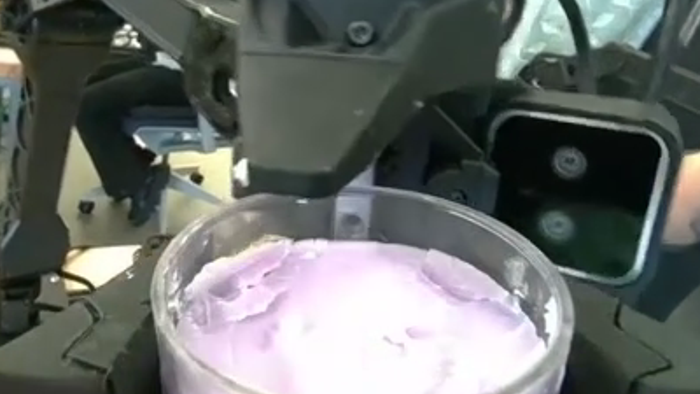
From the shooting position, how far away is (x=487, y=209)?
17.3cm

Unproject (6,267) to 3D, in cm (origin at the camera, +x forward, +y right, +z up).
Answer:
(53.4, -34.5, -7.1)

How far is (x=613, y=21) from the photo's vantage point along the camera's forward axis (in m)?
2.31

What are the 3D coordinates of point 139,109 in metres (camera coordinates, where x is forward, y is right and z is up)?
(2.019, -0.785, 0.324)

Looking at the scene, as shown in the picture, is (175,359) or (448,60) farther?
(448,60)

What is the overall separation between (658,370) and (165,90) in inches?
82.97

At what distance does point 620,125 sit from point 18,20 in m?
0.41

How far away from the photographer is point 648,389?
79mm

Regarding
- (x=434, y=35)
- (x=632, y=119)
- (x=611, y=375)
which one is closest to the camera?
(x=611, y=375)

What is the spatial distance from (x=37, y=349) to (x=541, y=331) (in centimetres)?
6.6

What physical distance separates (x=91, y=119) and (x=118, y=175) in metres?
0.28

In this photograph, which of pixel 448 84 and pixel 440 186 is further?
pixel 440 186

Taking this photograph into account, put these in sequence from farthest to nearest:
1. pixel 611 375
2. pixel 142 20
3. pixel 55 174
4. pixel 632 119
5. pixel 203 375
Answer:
pixel 55 174 → pixel 142 20 → pixel 632 119 → pixel 611 375 → pixel 203 375

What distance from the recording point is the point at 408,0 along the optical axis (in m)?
0.12

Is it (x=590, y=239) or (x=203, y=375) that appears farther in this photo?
(x=590, y=239)

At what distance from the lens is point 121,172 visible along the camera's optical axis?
2.16 meters

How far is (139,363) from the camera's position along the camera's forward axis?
70 millimetres

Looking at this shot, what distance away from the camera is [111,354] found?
69mm

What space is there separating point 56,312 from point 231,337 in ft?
0.08

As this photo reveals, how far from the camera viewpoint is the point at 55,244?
0.56m

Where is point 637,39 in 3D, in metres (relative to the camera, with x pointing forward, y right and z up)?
(2.274, 1.088, 0.604)

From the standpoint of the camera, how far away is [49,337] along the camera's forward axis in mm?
67

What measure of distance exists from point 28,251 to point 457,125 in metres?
0.52
